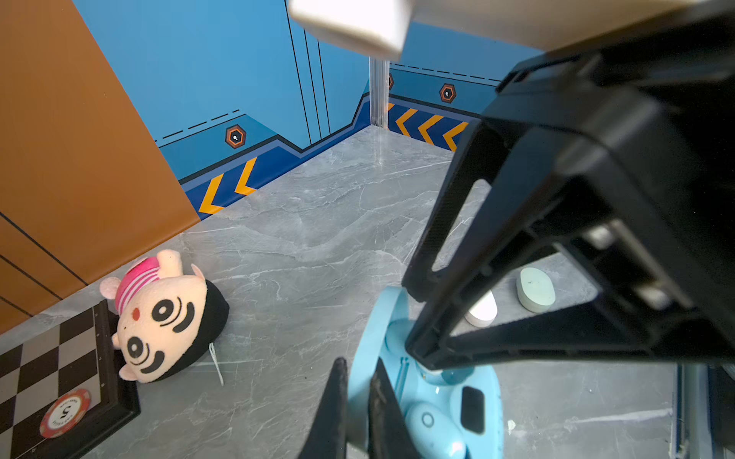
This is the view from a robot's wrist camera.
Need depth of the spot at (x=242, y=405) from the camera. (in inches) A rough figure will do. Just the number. 12
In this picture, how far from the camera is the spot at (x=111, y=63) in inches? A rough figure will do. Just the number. 15
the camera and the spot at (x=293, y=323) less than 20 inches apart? yep
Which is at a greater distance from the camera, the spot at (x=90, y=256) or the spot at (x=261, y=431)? spot at (x=90, y=256)
